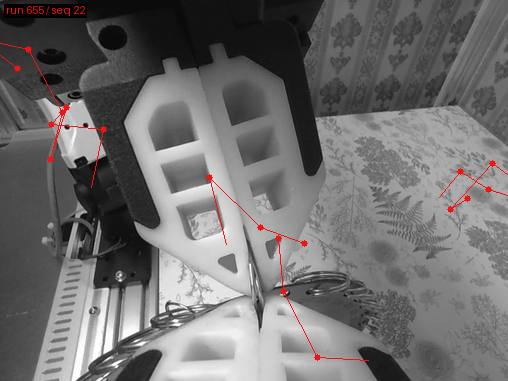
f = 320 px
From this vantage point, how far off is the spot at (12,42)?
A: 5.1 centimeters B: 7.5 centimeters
B: 7.5 centimeters
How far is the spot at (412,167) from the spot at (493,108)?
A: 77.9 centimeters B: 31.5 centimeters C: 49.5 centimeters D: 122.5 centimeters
B: 31.5 centimeters
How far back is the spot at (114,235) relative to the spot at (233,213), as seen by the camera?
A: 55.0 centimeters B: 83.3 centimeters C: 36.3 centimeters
C: 36.3 centimeters
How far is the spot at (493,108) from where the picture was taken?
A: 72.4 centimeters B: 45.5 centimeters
A: 72.4 centimeters
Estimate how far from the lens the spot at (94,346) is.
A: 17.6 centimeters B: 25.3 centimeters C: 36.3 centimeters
C: 36.3 centimeters
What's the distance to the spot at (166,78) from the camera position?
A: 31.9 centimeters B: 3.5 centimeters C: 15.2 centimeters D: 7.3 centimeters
D: 7.3 centimeters
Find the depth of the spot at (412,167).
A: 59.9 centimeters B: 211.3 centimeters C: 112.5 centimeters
A: 59.9 centimeters
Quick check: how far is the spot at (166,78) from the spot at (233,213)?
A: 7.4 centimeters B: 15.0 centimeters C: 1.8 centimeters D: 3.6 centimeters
D: 3.6 centimeters
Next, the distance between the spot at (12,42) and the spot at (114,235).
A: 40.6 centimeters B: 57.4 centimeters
A: 40.6 centimeters
